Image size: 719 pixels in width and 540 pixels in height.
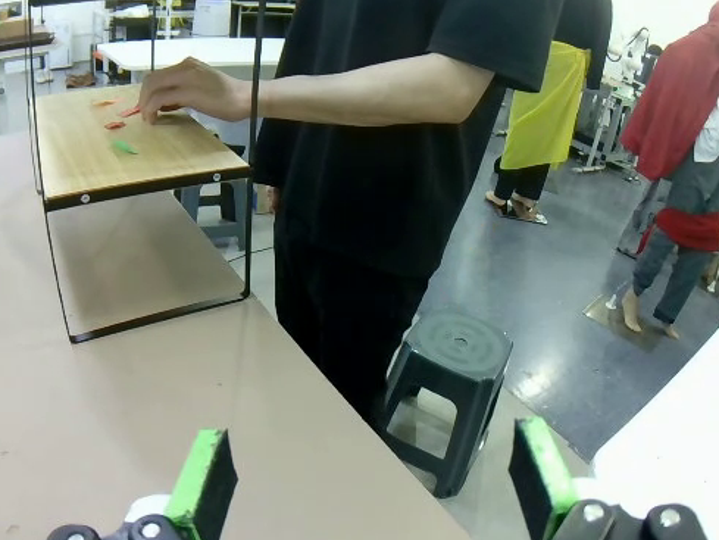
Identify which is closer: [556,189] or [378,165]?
[378,165]

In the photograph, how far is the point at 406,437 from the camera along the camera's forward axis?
1477mm

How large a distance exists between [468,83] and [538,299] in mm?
2053

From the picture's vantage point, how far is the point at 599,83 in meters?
2.850

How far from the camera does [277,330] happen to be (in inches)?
21.95

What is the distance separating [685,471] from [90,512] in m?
0.562

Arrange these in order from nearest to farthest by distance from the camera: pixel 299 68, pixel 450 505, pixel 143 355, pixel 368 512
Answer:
pixel 368 512
pixel 143 355
pixel 299 68
pixel 450 505

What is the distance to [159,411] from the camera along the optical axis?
43.4cm

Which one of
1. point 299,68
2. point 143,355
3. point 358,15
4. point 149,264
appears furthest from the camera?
point 299,68

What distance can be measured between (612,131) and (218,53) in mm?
3900

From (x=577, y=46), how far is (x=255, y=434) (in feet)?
9.799

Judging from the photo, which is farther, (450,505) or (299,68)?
(450,505)

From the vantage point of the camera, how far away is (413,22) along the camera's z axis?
1.840 ft

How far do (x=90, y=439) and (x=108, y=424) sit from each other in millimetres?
22

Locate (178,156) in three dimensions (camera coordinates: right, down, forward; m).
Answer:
(-0.184, -0.117, 0.512)

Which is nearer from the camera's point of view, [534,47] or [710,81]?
[534,47]

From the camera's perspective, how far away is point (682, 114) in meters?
1.838

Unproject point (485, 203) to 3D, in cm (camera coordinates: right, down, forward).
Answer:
(81.2, -42.7, 331.7)

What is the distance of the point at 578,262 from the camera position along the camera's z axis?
2824mm

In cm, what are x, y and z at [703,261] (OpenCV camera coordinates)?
(154.6, -5.1, 202.8)

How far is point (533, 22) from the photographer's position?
0.495 metres

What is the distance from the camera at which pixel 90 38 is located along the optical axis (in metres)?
5.282

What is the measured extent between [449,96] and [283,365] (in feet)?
1.073
